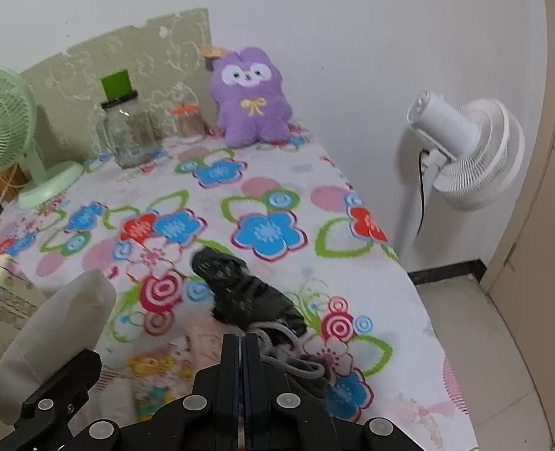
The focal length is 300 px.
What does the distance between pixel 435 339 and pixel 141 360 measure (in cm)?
23.2

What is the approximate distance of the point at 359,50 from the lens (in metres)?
0.574

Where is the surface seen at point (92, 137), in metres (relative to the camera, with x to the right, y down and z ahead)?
(-0.421, -0.224, 0.575)

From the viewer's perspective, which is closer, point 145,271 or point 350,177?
point 145,271

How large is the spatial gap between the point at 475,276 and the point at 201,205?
4.328 feet

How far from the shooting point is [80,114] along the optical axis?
0.536 metres

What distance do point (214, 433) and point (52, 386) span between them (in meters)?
0.076

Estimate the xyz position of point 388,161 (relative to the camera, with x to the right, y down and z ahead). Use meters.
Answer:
(0.306, -0.182, 0.761)

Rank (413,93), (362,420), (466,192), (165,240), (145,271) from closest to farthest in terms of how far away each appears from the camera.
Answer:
(362,420) → (145,271) → (165,240) → (466,192) → (413,93)

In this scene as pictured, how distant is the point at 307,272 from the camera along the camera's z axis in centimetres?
27.1

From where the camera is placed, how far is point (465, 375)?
0.813 meters

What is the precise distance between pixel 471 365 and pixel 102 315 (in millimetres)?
1191

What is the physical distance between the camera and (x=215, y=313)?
0.222m

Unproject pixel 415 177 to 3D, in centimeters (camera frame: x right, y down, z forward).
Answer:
(41.2, -15.3, 80.5)

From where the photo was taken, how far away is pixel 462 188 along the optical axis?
1.763 ft

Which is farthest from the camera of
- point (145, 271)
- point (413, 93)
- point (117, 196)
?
point (413, 93)

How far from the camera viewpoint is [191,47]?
518mm

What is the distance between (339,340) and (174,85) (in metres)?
0.587

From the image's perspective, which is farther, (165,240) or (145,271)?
(165,240)

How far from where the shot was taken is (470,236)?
3.349 feet

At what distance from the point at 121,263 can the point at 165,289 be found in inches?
3.04

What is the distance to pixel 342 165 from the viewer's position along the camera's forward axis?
749 millimetres
